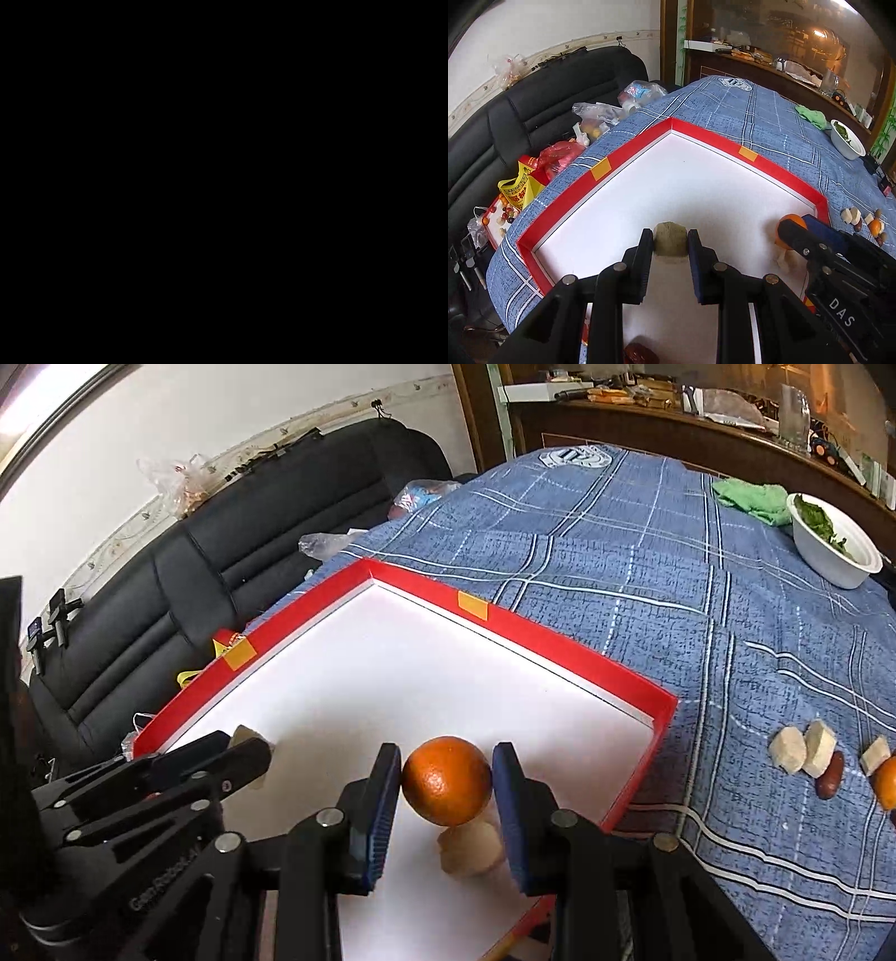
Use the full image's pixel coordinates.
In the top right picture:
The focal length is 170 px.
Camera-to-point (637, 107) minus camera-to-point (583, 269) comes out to 63 centimetres.
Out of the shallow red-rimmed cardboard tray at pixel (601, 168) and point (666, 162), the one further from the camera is point (666, 162).
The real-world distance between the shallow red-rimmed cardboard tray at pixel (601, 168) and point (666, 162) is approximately 8 centimetres.
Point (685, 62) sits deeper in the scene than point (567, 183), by 74 centimetres.
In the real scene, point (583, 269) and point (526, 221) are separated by 9 centimetres, point to point.
